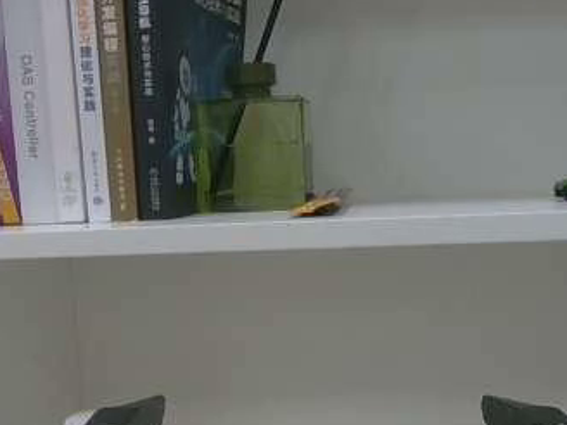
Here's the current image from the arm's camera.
Input: Compare the depth of the spot at 241,380 and the green diffuser bottle @ 249,149. Which is farther?
A) the spot at 241,380
B) the green diffuser bottle @ 249,149
Output: A
Input: Depth check: is the spot at 26,144 in front of the spot at 355,272 from the camera's point of view?
A) No
B) Yes
Output: B
Input: Determine the distance from the green diffuser bottle @ 249,149 to the spot at 355,272.
A) 7.5 inches
B) 4.8 inches
Output: A
Input: How far away from the viewer does the spot at 310,379 sit?
A) 9.0 inches
B) 26.6 inches
C) 45.7 inches
D) 15.5 inches
Output: B
Input: In this picture, how far from the camera is the spot at 436,90?
A) 12.0 inches
B) 25.4 inches
Output: B
Input: The spot at 369,177 — depth?
A) 53.3 inches
B) 109.8 inches
C) 12.5 inches
D) 25.8 inches
Output: D
Input: Give the depth of the spot at 118,192 relative to the camera.
A) 8.9 inches
B) 19.3 inches
Output: B
